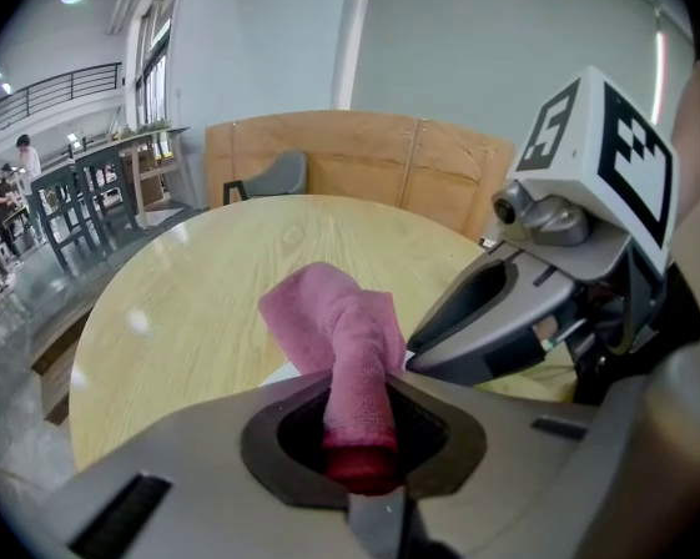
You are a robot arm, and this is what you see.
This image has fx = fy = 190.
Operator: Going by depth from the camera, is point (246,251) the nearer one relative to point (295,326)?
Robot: No
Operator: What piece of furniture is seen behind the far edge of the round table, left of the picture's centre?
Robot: A grey chair
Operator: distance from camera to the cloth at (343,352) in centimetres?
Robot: 9.6cm
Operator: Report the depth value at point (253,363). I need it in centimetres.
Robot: 12.0cm
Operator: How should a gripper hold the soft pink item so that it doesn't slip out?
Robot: Pinch a thick, bunched part firmly
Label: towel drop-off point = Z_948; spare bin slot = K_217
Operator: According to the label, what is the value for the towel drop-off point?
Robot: Z_948
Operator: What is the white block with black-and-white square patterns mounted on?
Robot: The gripper on the right
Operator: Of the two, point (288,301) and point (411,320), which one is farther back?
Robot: Point (411,320)
